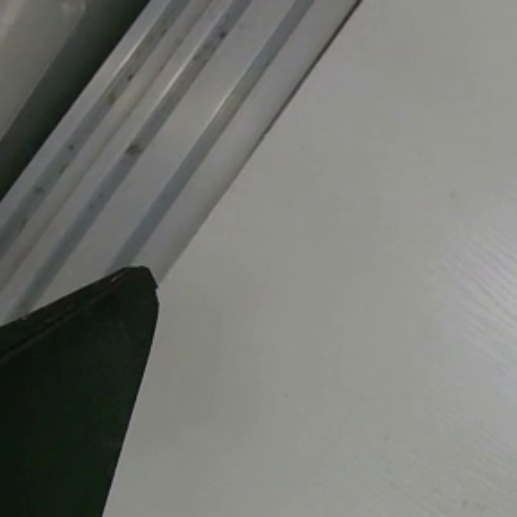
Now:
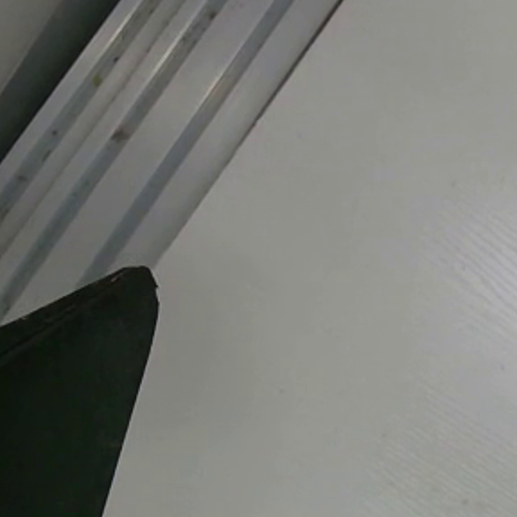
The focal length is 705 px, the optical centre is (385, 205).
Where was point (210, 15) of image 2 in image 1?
[221, 35]
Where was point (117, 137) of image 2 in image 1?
[131, 151]
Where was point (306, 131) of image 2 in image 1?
[311, 145]
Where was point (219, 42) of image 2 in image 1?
[229, 60]
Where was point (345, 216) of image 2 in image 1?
[349, 226]
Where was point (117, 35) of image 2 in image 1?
[131, 54]
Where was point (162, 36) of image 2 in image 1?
[174, 55]
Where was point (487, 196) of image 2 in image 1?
[485, 207]
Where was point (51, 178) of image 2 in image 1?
[67, 190]
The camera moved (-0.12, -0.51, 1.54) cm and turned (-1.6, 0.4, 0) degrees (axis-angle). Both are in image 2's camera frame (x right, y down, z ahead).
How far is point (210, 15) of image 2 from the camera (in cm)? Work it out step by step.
In image 1: (221, 35)
Lens distortion: small
Without the rotation = (221, 35) rotated by (1.6, -0.4, 0) degrees = (215, 14)
Disparity in x = 215 - 210 = 5 px, too small to triangulate
Depth ≈ 38.5 cm
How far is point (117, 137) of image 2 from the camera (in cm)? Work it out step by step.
In image 1: (131, 151)
Lens distortion: small
Without the rotation = (131, 151) rotated by (1.6, -0.4, 0) degrees = (125, 131)
Disparity in x = 125 - 117 = 8 px, too small to triangulate
Depth ≈ 37.4 cm
